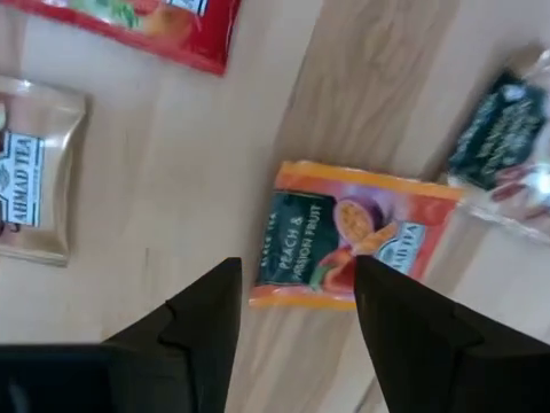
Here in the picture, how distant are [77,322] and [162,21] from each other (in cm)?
12.5

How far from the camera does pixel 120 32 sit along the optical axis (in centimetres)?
11.6

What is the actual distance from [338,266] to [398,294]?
0.08 metres

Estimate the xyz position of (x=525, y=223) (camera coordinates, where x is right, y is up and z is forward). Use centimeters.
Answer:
(11.3, -0.8, 16.9)

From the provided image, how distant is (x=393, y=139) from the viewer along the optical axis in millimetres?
146

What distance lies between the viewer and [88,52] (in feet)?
0.39

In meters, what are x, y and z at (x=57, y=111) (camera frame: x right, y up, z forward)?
(-0.073, 0.032, 0.122)

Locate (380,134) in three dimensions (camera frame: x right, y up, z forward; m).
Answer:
(0.041, 0.028, 0.144)

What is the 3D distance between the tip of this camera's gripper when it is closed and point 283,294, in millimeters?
58

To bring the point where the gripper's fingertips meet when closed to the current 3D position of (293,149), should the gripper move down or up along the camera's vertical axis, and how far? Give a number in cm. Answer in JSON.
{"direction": "up", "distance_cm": 4.2}

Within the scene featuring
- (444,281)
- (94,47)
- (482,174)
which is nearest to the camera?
(94,47)

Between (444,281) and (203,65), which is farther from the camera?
(444,281)

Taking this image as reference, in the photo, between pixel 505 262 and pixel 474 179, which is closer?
pixel 474 179

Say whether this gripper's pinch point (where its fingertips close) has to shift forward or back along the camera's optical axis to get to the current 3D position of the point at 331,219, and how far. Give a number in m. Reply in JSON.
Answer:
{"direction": "forward", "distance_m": 0.044}

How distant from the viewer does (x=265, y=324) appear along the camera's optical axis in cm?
17.1

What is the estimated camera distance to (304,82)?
0.13 m

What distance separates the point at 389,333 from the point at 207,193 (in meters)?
0.09

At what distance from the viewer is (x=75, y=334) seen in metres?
0.16

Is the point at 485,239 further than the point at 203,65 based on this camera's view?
Yes

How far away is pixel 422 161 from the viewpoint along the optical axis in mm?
151

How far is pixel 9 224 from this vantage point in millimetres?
134

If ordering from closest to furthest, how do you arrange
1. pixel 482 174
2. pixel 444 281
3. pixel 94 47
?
1. pixel 94 47
2. pixel 482 174
3. pixel 444 281

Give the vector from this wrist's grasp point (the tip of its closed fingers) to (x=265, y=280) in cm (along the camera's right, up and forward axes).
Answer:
(-1.2, -1.2, 5.0)

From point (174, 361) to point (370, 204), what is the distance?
117mm

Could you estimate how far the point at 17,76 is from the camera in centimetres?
11.7
